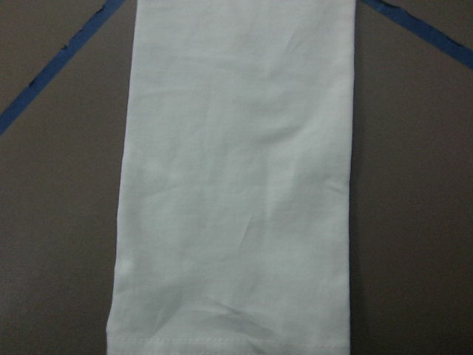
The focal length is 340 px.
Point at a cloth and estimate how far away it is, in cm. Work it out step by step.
Pixel: (232, 265)
Edges: (121, 175), (348, 179)
Size in the image = √((348 − 121)² + (179 − 175)²) = 227 px
True size ≈ 12.2 cm
Distance = focal length × true size ÷ size in the image = 340 × 12.2 ÷ 227 = 18.3 cm
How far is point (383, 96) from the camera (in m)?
0.19
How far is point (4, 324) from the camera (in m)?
0.18
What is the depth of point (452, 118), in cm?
18.2
